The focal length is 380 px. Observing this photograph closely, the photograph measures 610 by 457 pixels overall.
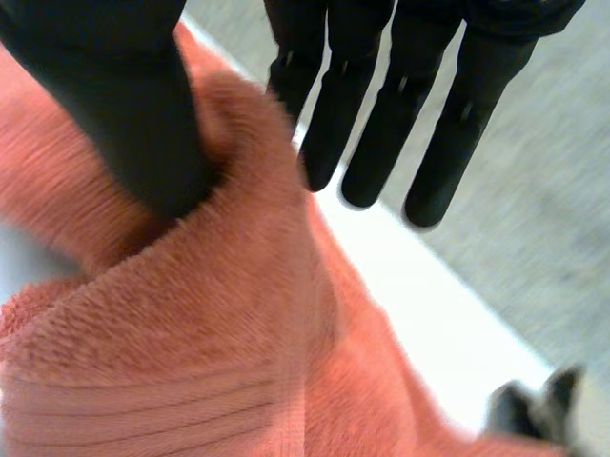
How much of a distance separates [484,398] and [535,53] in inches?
16.20

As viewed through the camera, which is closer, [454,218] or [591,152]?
[591,152]

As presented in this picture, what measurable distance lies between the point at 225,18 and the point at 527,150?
1.837 feet

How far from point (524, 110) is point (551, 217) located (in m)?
0.14

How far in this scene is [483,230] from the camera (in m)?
0.52

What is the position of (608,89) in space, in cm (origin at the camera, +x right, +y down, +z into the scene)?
(35.5, -15.7, 43.0)

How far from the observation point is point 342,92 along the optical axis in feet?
0.44

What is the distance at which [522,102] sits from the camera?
476 millimetres

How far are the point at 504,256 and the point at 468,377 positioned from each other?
0.22 metres

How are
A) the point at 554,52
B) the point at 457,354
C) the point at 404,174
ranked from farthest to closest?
the point at 404,174 → the point at 554,52 → the point at 457,354

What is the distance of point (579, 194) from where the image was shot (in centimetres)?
45.5

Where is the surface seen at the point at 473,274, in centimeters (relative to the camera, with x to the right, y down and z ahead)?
(24.6, 7.1, 53.6)

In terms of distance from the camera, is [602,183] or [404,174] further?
[404,174]

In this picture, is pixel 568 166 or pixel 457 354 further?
pixel 568 166

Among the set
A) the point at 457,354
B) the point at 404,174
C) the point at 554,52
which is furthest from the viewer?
the point at 404,174

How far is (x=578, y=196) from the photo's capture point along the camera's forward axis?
0.46 m

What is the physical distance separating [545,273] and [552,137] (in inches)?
6.88

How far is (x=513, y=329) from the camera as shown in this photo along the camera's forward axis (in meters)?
0.52

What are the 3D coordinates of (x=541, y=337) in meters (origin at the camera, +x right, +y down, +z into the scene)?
(0.324, 0.151, 0.501)

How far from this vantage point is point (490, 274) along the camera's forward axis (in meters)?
0.52

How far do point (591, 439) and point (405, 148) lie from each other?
0.43 metres

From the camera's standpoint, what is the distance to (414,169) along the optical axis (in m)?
0.56

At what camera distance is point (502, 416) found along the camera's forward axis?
0.911ft
